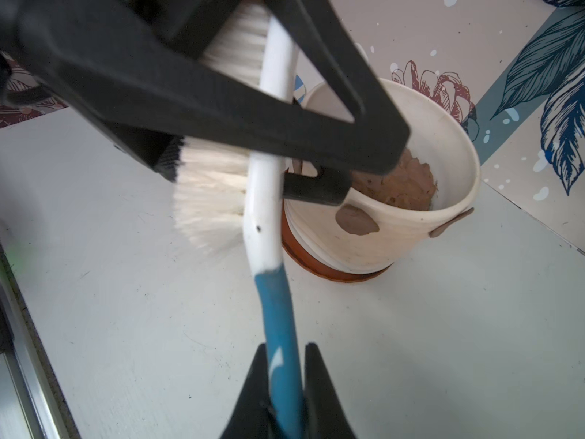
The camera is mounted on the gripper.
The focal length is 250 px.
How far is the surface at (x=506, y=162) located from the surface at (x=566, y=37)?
about 20 cm
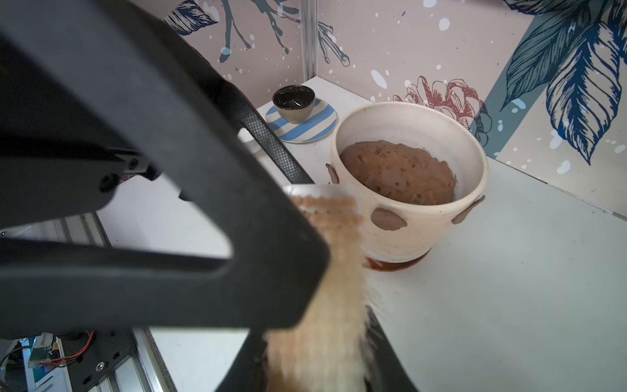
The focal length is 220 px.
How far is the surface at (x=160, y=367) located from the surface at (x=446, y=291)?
about 44 cm
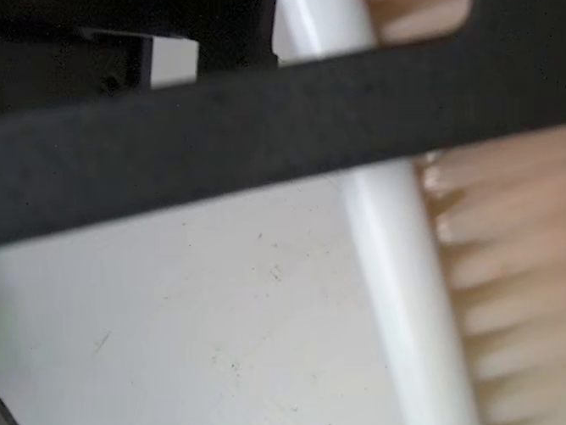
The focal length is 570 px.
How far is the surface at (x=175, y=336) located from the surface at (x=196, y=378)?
about 3 cm
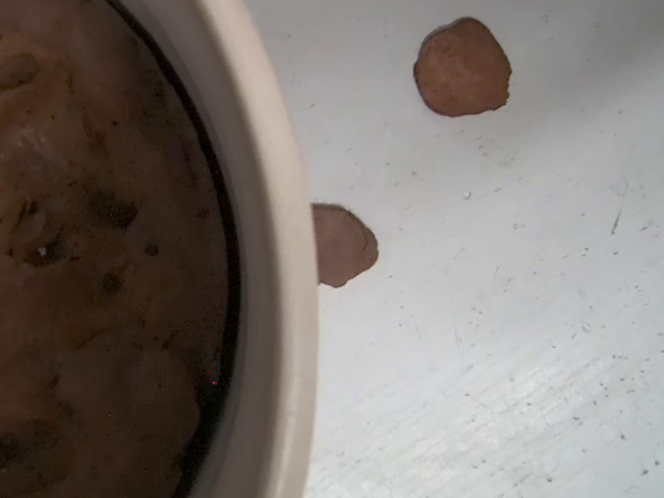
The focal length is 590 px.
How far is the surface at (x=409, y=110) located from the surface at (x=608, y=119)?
about 9 cm
